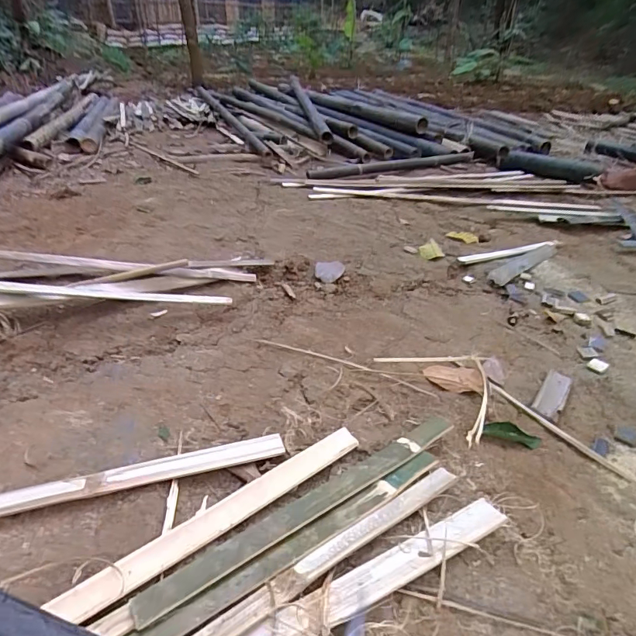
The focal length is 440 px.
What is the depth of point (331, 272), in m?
1.005
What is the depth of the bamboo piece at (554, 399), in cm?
67.1
